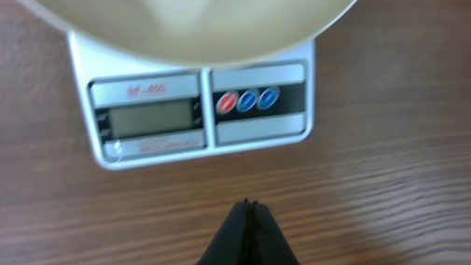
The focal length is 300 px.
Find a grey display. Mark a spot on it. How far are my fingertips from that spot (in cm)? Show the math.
Where the fingertips would meet: pixel (251, 217), depth ≈ 9.5 cm
Grey display: pixel (143, 119), depth ≈ 19.4 cm
Forward = object depth - fingertip depth = 19.4 - 9.5 = 9.9 cm
Right of the fingertips ≈ -7.1 cm
Down from the fingertips ≈ -2.8 cm
Distance = √(forward² + right² + down²) = √(9.9² + (-7.1)² + (-2.8)²) = 12.5 cm
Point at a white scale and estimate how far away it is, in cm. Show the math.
Location: (170, 114)
Edges: (80, 100), (313, 109)
Size in pixels = √((313 - 80)² + (109 - 100)²) = 233 px
Actual size ≈ 15.3 cm
Depth = focal length × actual size / size in pixels = 300 × 15.3 / 233 = 19.7 cm
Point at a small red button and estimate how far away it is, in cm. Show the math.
Location: (228, 102)
Edges: (217, 112), (236, 93)
Size in pixels = √((236 - 217)² + (112 - 93)²) = 27 px
Actual size ≈ 1.8 cm
Depth = focal length × actual size / size in pixels = 300 × 1.8 / 27 = 20.0 cm
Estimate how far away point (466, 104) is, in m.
0.272
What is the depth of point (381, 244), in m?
0.283
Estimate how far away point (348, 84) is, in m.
0.242
